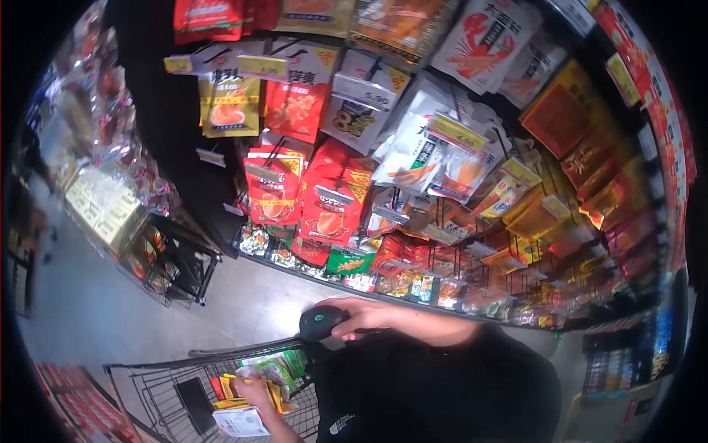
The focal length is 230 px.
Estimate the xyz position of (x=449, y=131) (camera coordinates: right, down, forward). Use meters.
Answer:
(0.148, -0.162, 0.310)

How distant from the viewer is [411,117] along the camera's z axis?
401 millimetres

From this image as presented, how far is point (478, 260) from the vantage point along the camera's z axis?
3.688ft

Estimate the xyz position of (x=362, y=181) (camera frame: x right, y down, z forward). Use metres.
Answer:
(0.020, -0.151, 0.637)

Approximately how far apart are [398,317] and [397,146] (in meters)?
0.348

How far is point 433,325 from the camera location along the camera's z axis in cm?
39.2

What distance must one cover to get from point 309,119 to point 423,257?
79.5 cm

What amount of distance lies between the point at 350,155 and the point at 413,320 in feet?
1.541

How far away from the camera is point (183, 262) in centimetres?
114.8

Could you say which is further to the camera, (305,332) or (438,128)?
(305,332)

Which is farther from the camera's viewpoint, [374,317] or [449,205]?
[449,205]

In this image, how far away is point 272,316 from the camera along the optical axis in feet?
4.136

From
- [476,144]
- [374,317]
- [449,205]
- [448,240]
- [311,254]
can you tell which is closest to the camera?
[476,144]

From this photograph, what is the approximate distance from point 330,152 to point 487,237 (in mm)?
826

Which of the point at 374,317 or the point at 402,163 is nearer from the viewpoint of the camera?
the point at 374,317

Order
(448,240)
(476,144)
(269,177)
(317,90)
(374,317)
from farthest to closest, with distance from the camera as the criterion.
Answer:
(448,240)
(269,177)
(317,90)
(374,317)
(476,144)

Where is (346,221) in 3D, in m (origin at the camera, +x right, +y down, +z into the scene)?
(-0.026, -0.042, 0.705)

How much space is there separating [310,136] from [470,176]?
0.442 metres

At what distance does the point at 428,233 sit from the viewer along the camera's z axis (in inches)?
24.15

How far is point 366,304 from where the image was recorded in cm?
41.2

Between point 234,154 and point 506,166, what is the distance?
93.9 centimetres

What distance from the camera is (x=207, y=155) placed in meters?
0.493

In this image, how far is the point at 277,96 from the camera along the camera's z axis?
45.0 centimetres
